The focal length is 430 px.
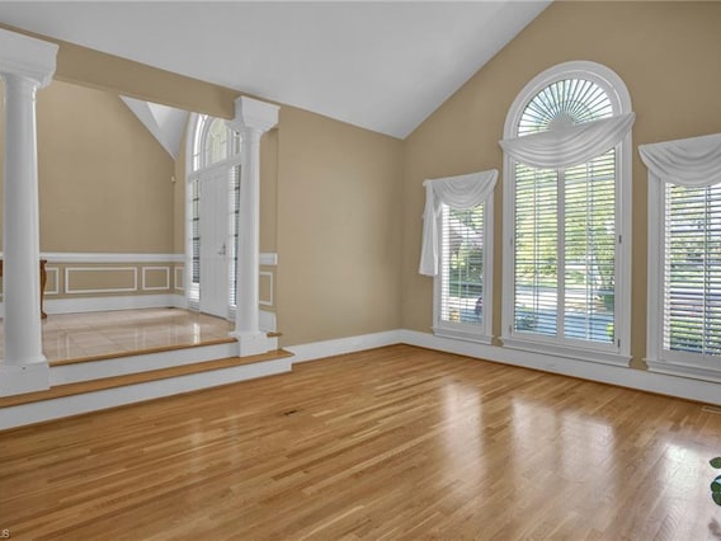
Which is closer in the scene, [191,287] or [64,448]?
[64,448]

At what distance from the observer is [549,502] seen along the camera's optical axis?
211 centimetres

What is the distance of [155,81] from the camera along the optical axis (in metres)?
3.79

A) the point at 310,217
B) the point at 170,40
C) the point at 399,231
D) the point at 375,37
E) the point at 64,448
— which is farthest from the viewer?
the point at 399,231

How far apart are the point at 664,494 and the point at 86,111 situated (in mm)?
7890

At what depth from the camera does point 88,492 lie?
2.17 meters

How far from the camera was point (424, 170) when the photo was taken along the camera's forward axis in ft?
18.8

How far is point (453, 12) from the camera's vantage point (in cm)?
420

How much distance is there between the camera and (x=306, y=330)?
4.96 metres

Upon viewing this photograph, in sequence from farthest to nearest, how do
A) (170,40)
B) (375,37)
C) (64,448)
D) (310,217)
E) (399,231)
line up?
(399,231)
(310,217)
(375,37)
(170,40)
(64,448)

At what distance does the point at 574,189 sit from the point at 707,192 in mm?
1059

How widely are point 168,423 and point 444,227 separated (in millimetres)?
3786

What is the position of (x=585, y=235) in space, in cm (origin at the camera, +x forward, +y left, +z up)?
(423, -221, 34)

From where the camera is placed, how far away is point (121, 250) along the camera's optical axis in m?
6.83

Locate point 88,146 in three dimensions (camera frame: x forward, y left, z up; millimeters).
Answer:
(6485, 4071, 1852)

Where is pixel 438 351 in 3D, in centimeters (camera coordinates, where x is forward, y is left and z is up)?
(552, -100, -103)

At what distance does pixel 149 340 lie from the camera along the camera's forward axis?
167 inches

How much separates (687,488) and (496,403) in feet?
4.68

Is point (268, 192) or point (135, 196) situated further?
point (135, 196)

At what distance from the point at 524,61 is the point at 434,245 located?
227 centimetres

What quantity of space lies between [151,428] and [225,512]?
126cm

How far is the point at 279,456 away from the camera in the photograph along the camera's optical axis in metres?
2.57

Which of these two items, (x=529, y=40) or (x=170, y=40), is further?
(x=529, y=40)
